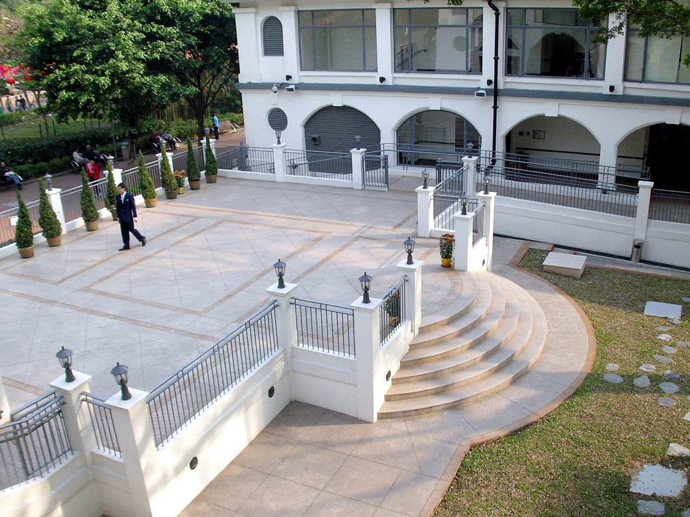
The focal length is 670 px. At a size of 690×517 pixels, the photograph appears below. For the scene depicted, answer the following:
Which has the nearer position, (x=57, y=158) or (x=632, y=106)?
(x=632, y=106)

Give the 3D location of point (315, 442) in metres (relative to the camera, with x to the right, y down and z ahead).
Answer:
(-0.48, 3.00, 10.90)

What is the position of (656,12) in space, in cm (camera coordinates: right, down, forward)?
(670, -529, 1439)

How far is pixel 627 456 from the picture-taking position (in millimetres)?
10311

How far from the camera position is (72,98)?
25270 mm

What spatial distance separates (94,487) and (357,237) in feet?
30.2

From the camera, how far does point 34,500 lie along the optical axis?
343 inches

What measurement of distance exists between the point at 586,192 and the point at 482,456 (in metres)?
12.0

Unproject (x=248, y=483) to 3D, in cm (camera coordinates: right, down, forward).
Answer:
(-145, 338, 1004)

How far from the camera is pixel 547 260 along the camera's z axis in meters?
17.6

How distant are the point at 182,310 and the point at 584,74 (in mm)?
15483

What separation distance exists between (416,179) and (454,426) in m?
12.9

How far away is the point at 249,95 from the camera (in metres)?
26.9

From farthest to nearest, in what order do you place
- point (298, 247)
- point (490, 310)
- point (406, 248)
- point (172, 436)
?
point (298, 247) → point (490, 310) → point (406, 248) → point (172, 436)

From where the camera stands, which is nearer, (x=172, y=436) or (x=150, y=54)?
(x=172, y=436)

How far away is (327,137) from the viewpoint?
26350mm

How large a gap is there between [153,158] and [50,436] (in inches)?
978

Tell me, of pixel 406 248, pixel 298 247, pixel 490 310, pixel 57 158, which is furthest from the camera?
pixel 57 158

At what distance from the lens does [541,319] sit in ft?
47.5

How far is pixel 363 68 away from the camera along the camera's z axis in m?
25.0

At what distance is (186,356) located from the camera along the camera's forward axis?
11.8 meters

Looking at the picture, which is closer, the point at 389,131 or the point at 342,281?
the point at 342,281

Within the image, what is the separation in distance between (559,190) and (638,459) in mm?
11268
